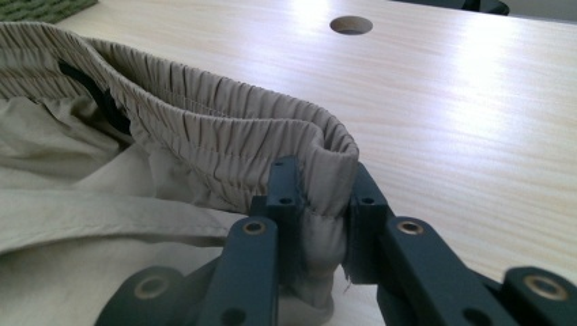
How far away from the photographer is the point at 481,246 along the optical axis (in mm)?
166

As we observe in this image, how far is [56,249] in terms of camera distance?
6.00 inches

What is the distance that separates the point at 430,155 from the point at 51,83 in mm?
269

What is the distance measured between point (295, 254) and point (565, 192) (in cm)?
20.4

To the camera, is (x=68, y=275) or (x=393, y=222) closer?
(x=393, y=222)

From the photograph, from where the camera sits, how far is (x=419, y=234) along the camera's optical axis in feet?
0.222

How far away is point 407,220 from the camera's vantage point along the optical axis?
0.073m

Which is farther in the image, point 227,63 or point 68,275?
point 227,63

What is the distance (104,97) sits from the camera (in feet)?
0.622

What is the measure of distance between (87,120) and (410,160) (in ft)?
0.763

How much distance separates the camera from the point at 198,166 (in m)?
0.160

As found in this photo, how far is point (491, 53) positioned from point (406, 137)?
162 mm

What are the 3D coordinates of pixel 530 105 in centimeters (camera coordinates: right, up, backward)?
(19.8, 4.7, -24.0)

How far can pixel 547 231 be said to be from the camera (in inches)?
6.67

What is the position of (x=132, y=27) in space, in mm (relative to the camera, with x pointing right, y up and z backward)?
(-194, 169, -367)

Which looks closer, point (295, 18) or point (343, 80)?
point (343, 80)

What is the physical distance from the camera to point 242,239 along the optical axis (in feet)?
0.215

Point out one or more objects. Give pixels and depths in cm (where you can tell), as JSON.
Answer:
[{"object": "gathered fabric", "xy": [320, 184], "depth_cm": 8.2}, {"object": "elastic waistband", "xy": [204, 116]}]
